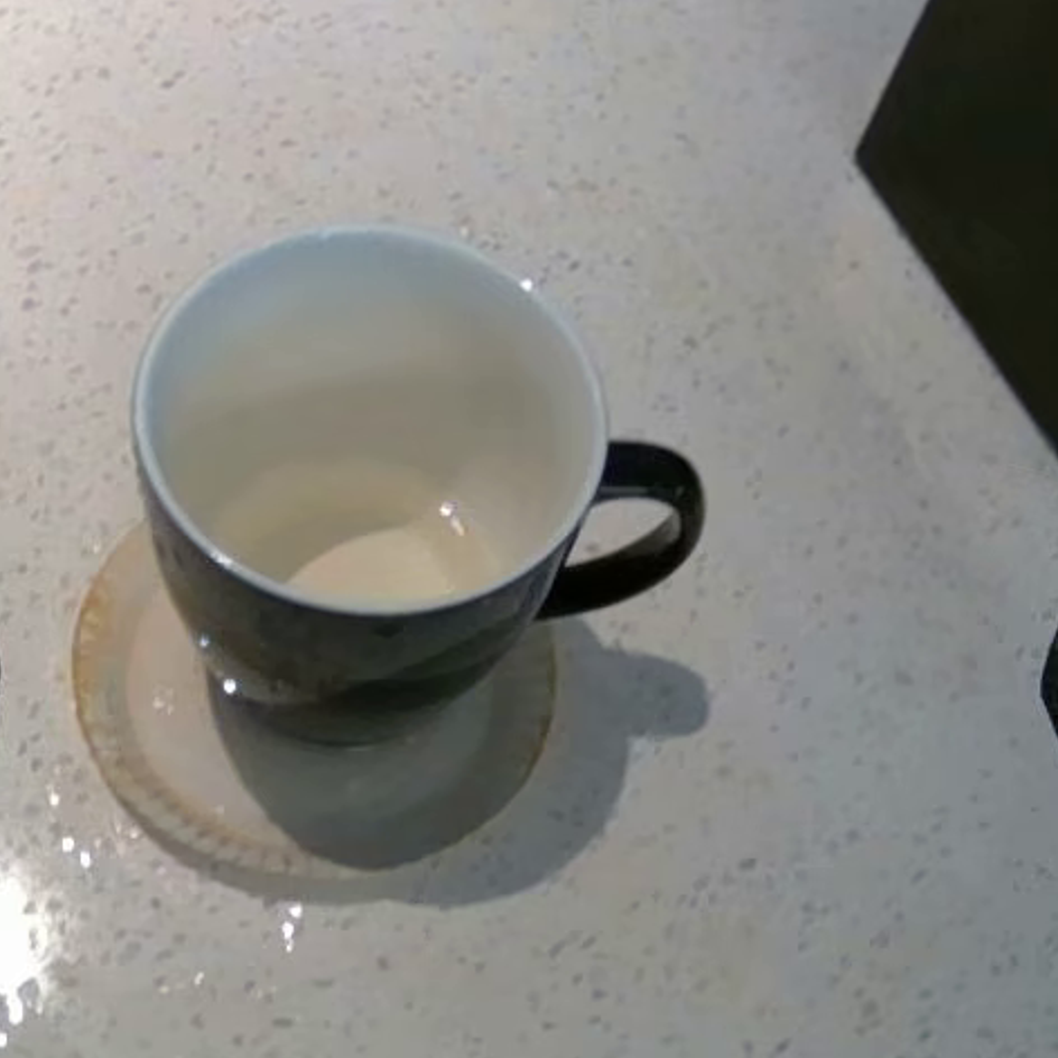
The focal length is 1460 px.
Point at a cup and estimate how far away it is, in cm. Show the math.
Pixel: (377, 458)
Opposite edges: (167, 583), (577, 344)
Size in pixels = √((577 − 167)² + (583 − 344)²) = 475 px
Actual size ≈ 9.5 cm
Distance from the camera = focal length × actual size ÷ size in pixels = 1460 × 9.5 ÷ 475 = 29.2 cm
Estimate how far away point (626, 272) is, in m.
0.424
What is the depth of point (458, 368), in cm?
30.4
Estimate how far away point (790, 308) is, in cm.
42.5
